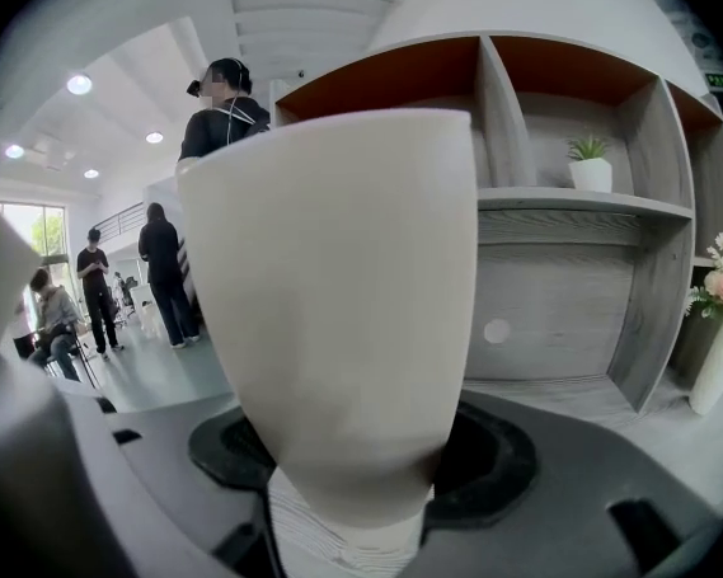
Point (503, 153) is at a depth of 18.2 cm.
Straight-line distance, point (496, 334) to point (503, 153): 30.1 cm.
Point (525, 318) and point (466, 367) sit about 15.3 cm from each other.
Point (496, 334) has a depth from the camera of 31.5 cm.
